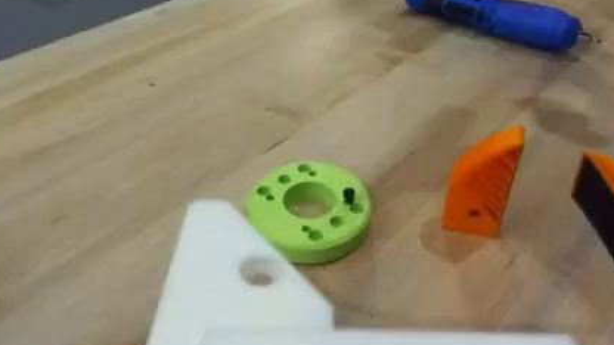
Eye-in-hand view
**Give an estimate of the distance between the surface at [98, 155] and the surface at [533, 136]. I need it in cm.**
approximately 37.9 centimetres

**How much more depth does the surface at [415, 53] have than the green round disc near [310, 207], in cm?**
approximately 18.6 centimetres

**distance from the surface at [515, 210] to the green round disc near [310, 207], in cm?**
approximately 15.7 centimetres

